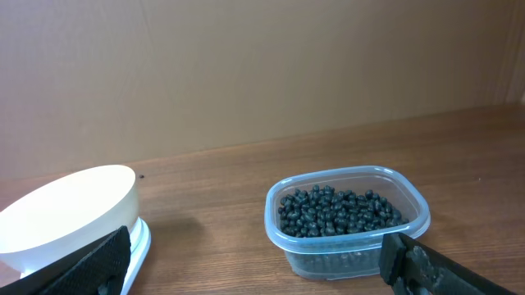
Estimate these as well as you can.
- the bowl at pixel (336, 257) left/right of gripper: right
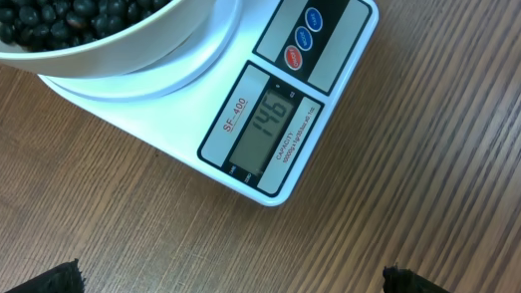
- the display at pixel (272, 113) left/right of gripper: right
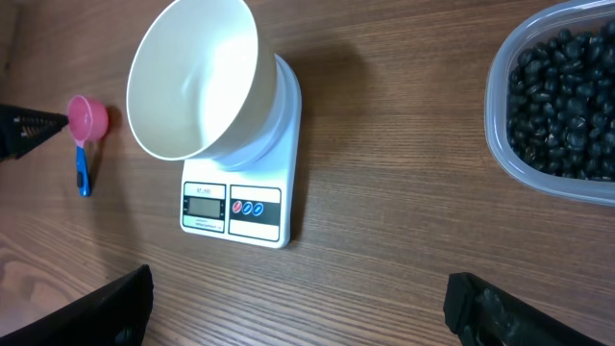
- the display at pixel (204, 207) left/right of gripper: left
